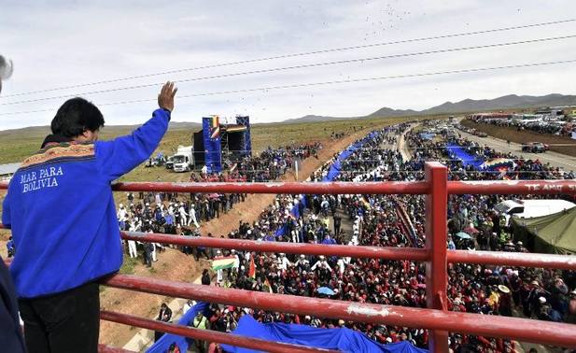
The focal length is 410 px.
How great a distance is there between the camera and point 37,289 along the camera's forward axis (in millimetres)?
1795

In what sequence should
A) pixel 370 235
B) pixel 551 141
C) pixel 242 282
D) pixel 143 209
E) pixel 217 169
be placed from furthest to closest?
pixel 551 141
pixel 217 169
pixel 143 209
pixel 370 235
pixel 242 282

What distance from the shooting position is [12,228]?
6.47 feet

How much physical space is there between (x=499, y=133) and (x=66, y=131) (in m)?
83.5

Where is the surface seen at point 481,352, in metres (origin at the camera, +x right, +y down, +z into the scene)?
(3.47, 3.16, 7.39)

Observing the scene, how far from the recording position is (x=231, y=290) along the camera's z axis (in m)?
1.77

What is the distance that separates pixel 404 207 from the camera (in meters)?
19.0

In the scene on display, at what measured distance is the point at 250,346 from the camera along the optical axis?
6.00 ft

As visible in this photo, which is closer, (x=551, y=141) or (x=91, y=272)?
(x=91, y=272)

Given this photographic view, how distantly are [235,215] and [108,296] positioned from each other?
12517 millimetres

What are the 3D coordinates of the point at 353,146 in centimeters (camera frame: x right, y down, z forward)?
(901, -418, 5672)

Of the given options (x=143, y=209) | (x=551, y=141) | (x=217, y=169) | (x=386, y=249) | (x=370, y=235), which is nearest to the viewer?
(x=386, y=249)

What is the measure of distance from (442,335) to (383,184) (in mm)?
606

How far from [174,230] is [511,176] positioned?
20.8 metres

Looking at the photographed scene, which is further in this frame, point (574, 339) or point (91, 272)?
point (91, 272)

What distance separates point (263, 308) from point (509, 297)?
11032 millimetres

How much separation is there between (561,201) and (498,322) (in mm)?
22766

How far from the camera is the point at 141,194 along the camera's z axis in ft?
95.0

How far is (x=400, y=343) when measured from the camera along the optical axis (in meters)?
7.86

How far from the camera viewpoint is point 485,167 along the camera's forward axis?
29.7 meters

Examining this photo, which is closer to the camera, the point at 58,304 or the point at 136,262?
the point at 58,304

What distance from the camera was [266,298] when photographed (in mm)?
1688

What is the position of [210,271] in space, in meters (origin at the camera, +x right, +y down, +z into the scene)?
(-3.83, 4.69, 20.34)
